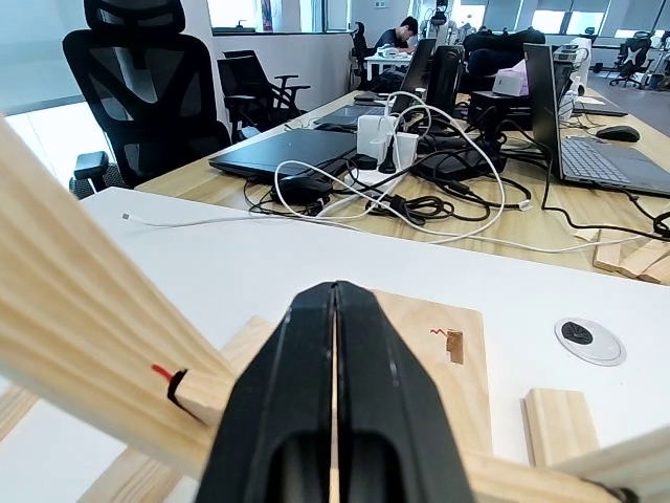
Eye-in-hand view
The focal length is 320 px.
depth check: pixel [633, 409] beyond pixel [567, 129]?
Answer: no
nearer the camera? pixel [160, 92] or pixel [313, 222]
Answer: pixel [313, 222]
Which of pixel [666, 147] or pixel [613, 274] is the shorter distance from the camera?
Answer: pixel [613, 274]
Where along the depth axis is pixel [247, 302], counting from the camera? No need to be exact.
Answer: 34 centimetres
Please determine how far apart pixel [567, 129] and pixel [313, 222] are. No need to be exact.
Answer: 99 centimetres
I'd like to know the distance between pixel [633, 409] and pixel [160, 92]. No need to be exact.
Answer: 164 centimetres
